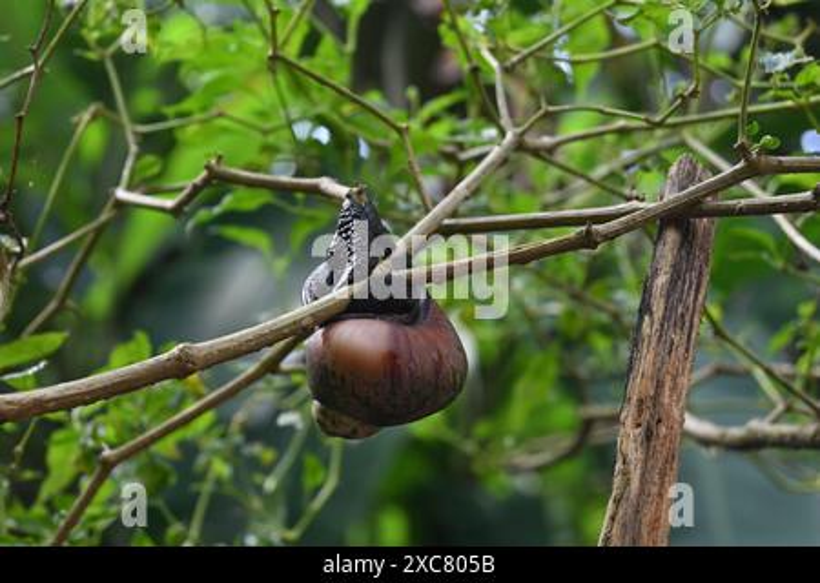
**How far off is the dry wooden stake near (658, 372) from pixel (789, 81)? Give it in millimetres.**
Best guess: 158mm.

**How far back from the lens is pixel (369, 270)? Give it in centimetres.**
That's 67.8cm.

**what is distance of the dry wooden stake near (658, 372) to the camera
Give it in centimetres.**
The dry wooden stake near (658, 372) sits about 65.7cm away.

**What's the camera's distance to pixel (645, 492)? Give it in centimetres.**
Close to 64.4cm.

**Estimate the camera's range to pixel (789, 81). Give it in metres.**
About 0.758m.

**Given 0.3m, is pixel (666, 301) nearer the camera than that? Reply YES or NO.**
NO

